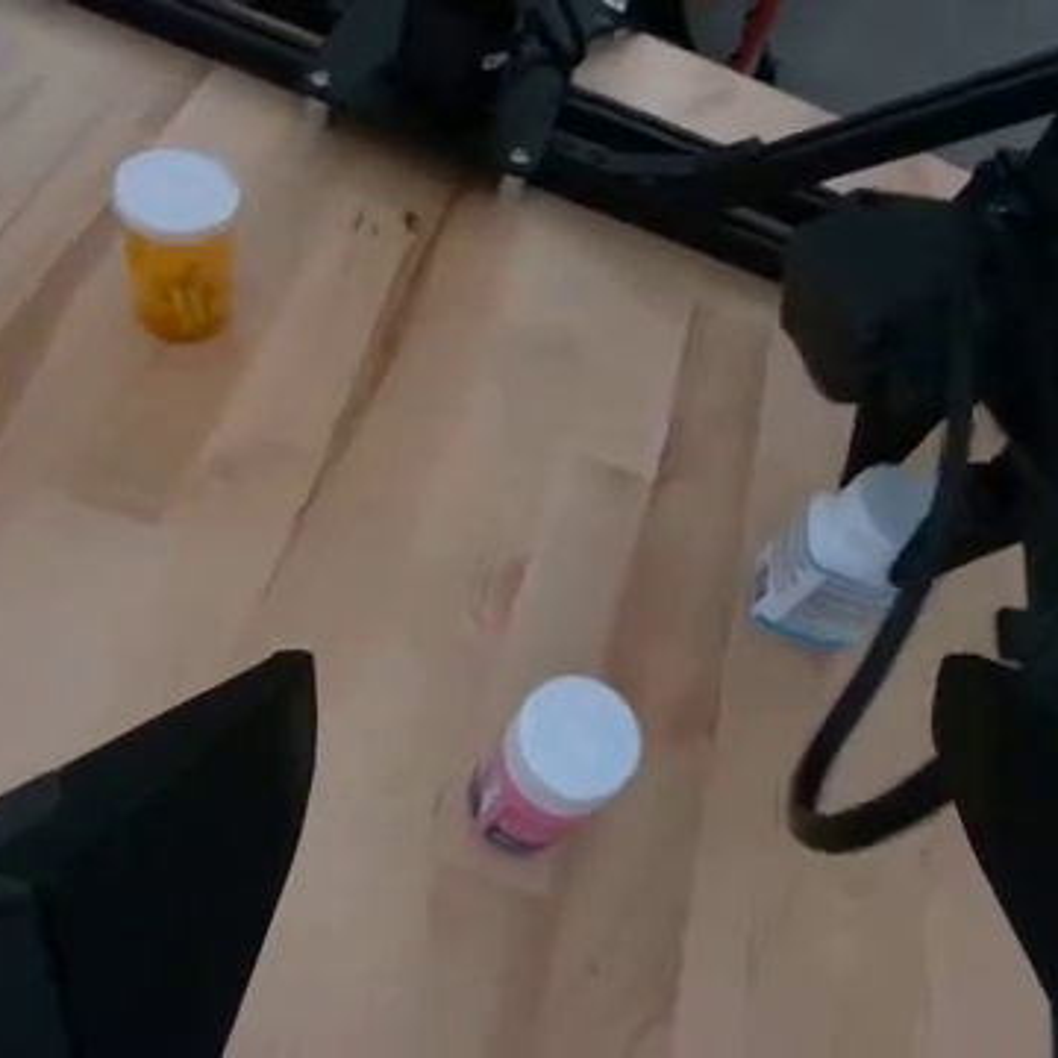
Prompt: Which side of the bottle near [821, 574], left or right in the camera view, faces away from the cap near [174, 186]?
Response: right

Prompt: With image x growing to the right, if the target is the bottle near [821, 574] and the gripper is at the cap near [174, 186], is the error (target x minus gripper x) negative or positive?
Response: positive

